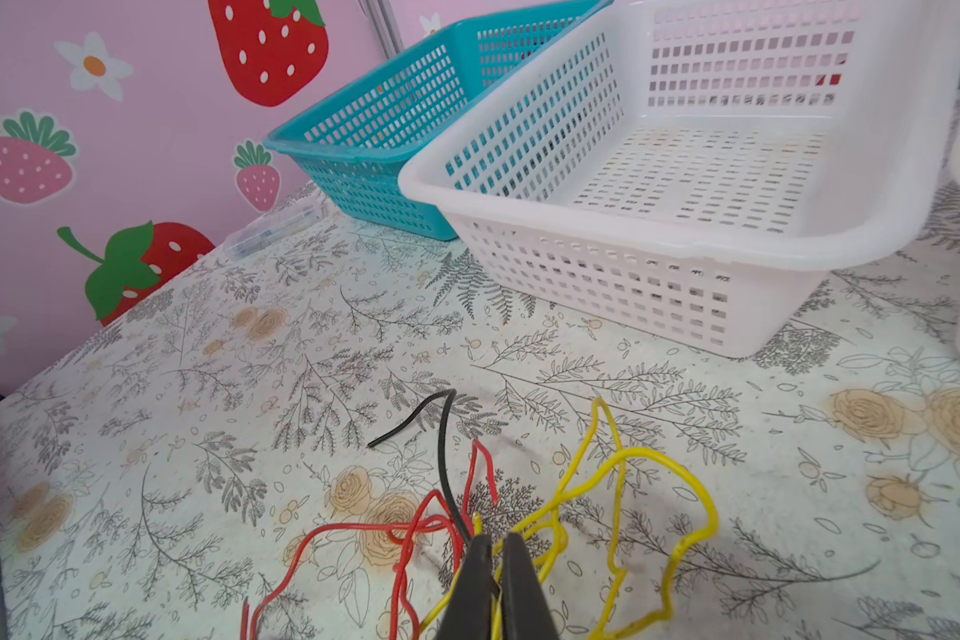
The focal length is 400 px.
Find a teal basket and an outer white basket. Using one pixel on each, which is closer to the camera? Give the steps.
Teal basket: at (381, 113), depth ≈ 52.1 cm
Outer white basket: at (707, 155), depth ≈ 36.6 cm
Depths: 36.6 < 52.1
Answer: outer white basket
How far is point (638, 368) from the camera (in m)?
0.247
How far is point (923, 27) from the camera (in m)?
0.229
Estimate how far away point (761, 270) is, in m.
0.157
